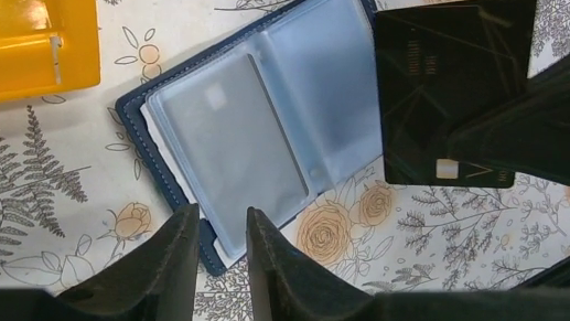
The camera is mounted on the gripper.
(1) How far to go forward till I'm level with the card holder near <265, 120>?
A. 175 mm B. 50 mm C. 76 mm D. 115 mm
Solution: C
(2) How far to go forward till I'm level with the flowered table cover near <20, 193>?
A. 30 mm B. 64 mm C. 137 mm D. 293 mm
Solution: A
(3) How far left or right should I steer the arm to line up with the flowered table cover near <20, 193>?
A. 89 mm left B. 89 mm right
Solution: A
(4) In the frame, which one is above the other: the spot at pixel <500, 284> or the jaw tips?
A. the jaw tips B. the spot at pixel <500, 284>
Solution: A
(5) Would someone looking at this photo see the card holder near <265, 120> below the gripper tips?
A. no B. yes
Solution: A
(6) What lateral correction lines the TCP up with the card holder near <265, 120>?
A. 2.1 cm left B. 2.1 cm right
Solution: B
